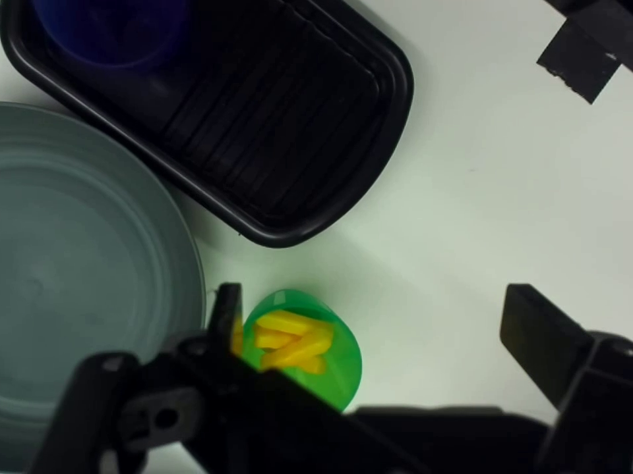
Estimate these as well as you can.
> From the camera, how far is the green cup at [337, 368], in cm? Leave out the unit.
31.6
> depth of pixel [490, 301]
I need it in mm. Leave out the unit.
366
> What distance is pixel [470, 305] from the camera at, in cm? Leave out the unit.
36.6
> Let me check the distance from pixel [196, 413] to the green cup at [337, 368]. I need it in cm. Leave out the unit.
21.1
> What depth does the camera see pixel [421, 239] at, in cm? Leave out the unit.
35.3
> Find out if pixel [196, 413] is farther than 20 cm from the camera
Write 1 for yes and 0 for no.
0
